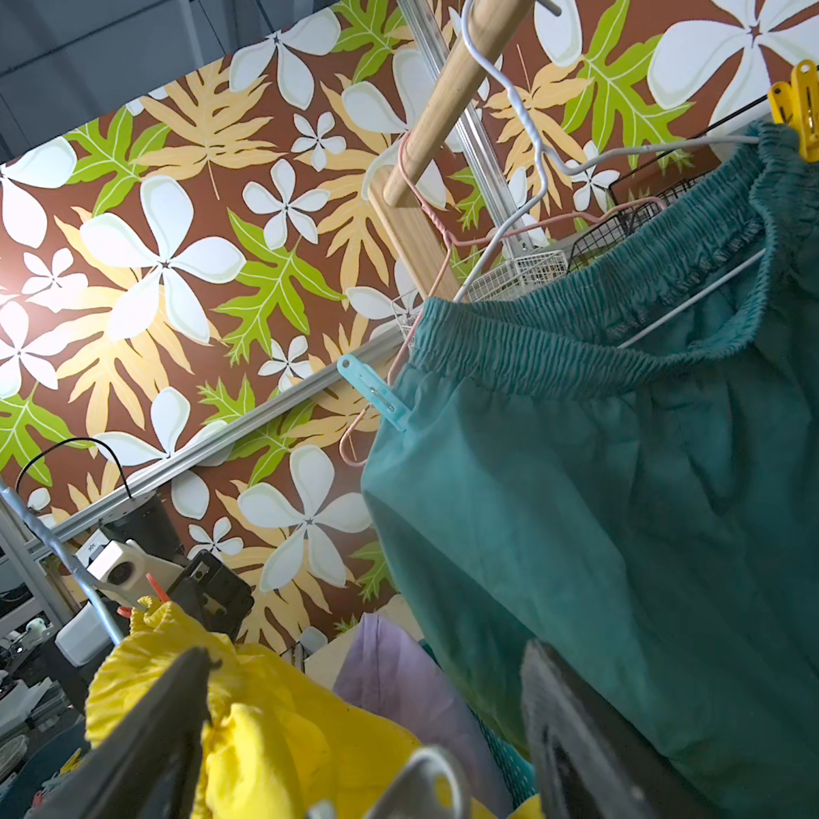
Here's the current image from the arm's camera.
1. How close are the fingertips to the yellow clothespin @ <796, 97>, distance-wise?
39.6 centimetres
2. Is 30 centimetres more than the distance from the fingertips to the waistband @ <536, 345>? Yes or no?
yes
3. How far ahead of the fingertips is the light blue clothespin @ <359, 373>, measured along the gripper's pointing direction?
19.1 centimetres
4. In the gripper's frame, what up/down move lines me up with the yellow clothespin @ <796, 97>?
12.1 centimetres up
